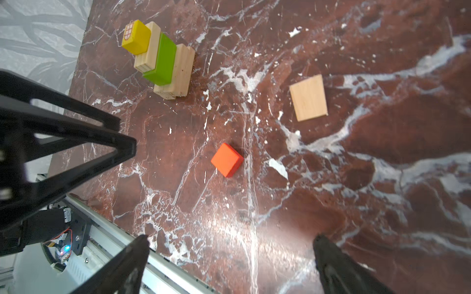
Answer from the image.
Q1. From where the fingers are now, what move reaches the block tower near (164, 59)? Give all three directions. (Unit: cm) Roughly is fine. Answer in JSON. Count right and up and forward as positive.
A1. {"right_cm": -9, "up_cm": 9, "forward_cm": 22}

